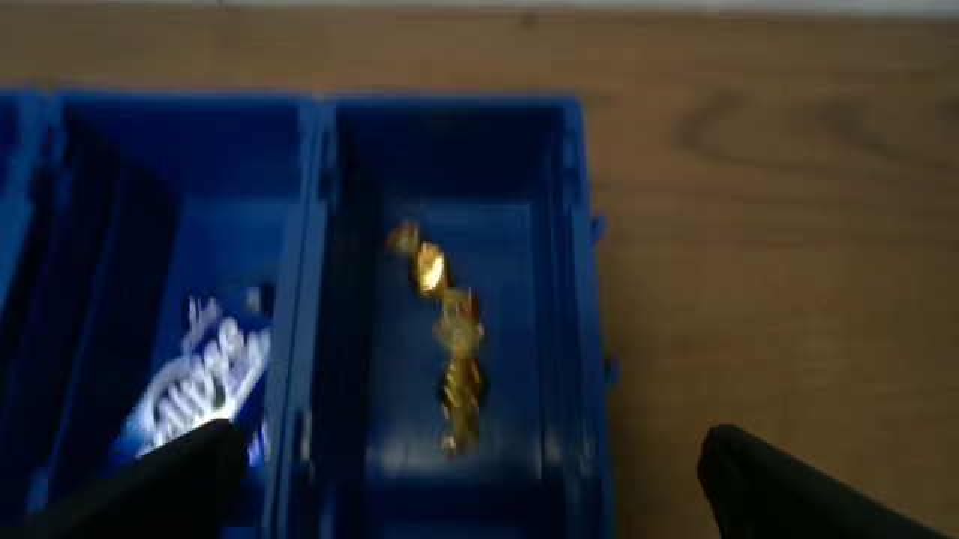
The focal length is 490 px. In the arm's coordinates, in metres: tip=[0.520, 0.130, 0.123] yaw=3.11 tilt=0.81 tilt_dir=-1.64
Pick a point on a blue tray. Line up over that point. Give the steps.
Blue tray: at (468, 165)
Spot straight below the gripper: (468, 428)
Gap right in the image ≈ -0.004 m
Gap up in the image ≈ 0.114 m
Image right, in the arm's axes = (cos(yaw), sin(yaw)) = (cos(3.11), sin(3.11)) = (-1.000, 0.032)
Image up, in the arm's axes = (-sin(yaw), cos(yaw)) = (-0.032, -1.000)
Move = gap right * image right + gap up * image up = -0.004 * (-1.000, 0.032) + 0.114 * (-0.032, -1.000) = (0.000, -0.114) m
Goal = tip + move = (0.520, 0.130) + (0.000, -0.114) = (0.520, 0.016) m
Distance to move = sqrt(0.000^2 + (-0.114)^2) = 0.114 m
Already lined up (within 0.02 m)? 0.114 >= 0.02, so no
